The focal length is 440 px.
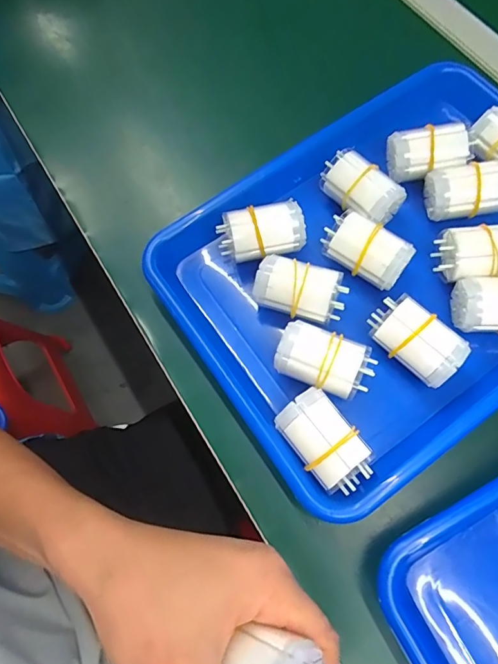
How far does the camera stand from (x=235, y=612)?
7.77 inches

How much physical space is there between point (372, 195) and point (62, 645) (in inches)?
16.28

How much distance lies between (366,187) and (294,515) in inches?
9.51

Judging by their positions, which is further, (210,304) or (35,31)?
(35,31)

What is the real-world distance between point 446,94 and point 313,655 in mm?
428

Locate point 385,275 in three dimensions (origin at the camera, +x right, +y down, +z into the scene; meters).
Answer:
(0.098, -0.040, 0.311)

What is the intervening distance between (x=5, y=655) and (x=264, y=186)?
0.371 m

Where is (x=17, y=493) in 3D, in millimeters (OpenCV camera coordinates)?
(-131, 91, 257)

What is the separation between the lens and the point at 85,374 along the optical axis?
3.706 ft

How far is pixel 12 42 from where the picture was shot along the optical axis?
1.770ft

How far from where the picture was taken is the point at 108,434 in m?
0.498

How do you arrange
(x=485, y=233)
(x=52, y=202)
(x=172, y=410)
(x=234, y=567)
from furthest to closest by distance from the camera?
1. (x=52, y=202)
2. (x=172, y=410)
3. (x=485, y=233)
4. (x=234, y=567)

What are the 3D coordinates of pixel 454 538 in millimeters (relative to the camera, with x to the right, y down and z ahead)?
(132, 132, 282)

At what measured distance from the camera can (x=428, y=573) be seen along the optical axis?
0.277 metres

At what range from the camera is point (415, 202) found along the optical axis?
0.362 metres

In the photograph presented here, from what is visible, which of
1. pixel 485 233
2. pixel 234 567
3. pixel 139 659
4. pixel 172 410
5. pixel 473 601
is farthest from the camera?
pixel 172 410

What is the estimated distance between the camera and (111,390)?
114.6 centimetres

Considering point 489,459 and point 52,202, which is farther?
point 52,202

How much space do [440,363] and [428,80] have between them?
10.10 inches

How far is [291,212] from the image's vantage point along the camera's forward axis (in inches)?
12.75

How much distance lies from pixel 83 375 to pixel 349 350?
0.976 m

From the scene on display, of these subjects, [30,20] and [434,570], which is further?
[30,20]

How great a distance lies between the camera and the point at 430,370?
0.941 feet
